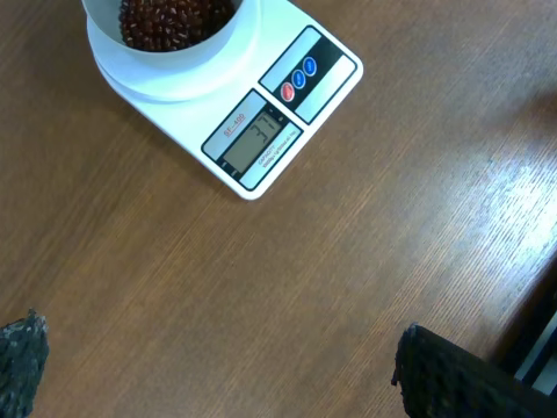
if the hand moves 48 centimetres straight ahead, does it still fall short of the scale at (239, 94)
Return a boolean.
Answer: false
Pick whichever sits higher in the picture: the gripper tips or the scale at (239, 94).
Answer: the scale at (239, 94)
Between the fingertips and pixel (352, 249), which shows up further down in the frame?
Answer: the fingertips
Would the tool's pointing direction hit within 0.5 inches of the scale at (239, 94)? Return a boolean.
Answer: false
